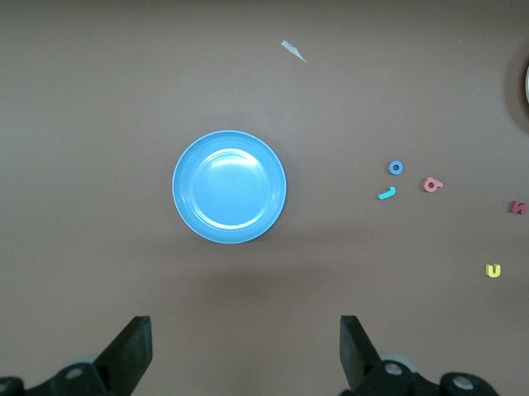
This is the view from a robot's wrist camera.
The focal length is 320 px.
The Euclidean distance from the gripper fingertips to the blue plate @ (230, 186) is 0.425 m.
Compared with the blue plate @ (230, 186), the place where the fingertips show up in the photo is lower.
